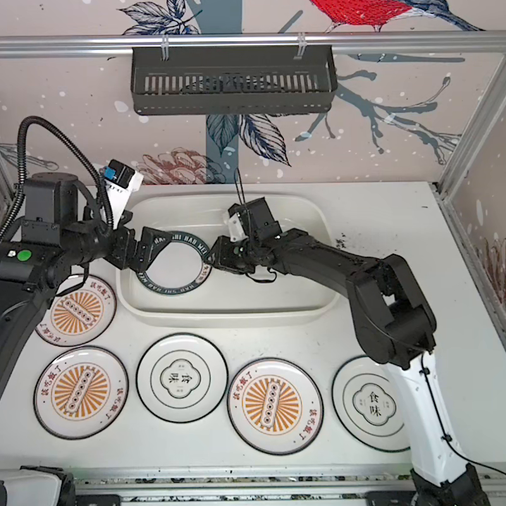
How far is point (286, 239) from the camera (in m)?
0.814
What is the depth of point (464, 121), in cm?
111.8
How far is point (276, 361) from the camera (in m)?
0.913
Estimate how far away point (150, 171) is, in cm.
123.9
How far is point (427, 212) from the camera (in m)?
1.192
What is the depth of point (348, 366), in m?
0.900
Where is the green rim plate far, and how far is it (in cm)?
(176, 269), 104.7 cm
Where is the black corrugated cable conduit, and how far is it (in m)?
(103, 192), 0.624 m
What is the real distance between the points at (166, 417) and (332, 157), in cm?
76.4
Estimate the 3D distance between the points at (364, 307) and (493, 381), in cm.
50.4
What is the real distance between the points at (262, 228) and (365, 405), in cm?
38.5
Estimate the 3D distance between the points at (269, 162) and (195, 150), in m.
0.199
